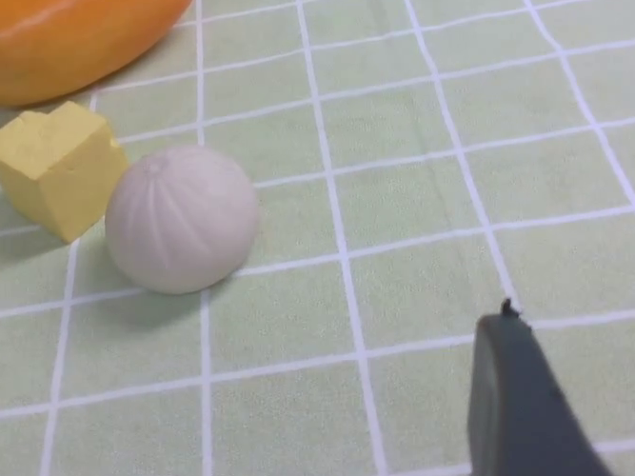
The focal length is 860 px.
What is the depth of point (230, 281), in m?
0.293
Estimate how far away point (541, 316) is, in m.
0.260
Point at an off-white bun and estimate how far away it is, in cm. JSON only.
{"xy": [185, 200], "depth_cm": 27.1}
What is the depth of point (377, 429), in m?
0.244
